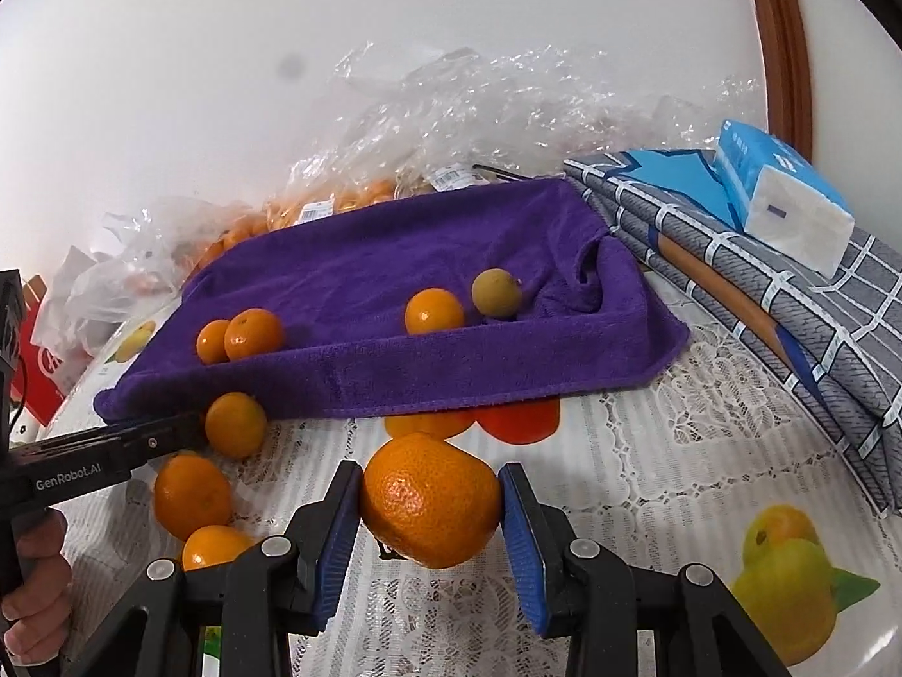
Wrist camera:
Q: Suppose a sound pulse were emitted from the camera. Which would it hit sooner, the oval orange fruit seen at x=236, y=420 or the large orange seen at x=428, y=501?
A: The large orange.
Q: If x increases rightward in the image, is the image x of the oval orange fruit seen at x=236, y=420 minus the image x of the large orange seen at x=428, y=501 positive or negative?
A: Negative.
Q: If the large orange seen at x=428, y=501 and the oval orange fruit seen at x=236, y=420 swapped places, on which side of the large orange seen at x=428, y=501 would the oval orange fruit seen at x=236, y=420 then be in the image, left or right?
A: Right.
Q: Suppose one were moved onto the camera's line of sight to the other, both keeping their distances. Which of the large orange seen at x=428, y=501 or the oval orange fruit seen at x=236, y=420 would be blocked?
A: The oval orange fruit.
